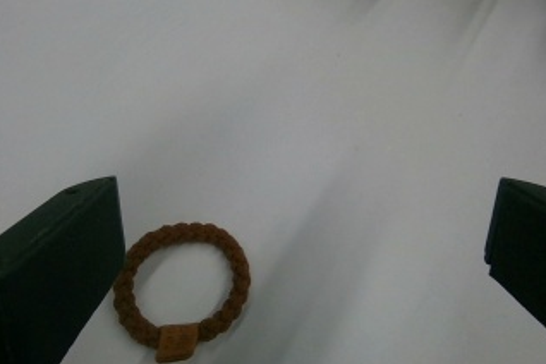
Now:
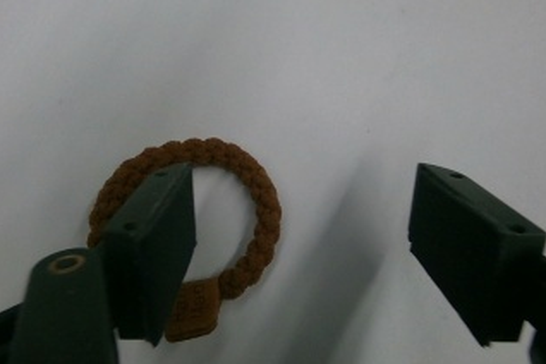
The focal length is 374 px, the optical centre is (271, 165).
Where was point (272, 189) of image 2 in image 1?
[245, 263]
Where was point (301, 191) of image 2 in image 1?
[267, 268]
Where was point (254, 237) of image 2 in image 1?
[229, 297]
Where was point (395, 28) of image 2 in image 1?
[348, 159]
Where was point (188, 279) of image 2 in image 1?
[174, 322]
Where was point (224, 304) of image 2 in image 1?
[200, 344]
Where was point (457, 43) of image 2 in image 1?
[392, 174]
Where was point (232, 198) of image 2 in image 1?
[217, 267]
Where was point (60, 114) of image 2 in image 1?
hidden
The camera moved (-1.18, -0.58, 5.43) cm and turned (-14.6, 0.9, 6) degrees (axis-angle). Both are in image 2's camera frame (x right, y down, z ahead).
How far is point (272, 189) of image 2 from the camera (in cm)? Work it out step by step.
In image 1: (245, 263)
Lens distortion: small
Corrected for the turn = (245, 263) rotated by (14.6, -0.9, -6) degrees = (245, 168)
Parallax in x = 245 - 272 = -27 px
Pixels from centre = 245 - 271 = -26 px
Depth = (focal length * move right - pixels from centre * move ahead) / parallax = (374 * (-1.18) - (-26) * 5.43) / (-27) = (-441.32 - (-141.18)) / (-27) = -300.14 / (-27) = 11.1 cm
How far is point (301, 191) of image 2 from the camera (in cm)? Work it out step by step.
In image 1: (267, 268)
Lens distortion: small
Corrected for the turn = (267, 268) rotated by (14.6, -0.9, -6) degrees = (267, 171)
Parallax in x = 267 - 301 = -34 px
Pixels from centre = 267 - 271 = -4 px
Depth = (focal length * move right - pixels from centre * move ahead) / parallax = (374 * (-1.18) - (-4) * 5.43) / (-34) = (-441.32 - (-21.72)) / (-34) = -419.6 / (-34) = 12.3 cm
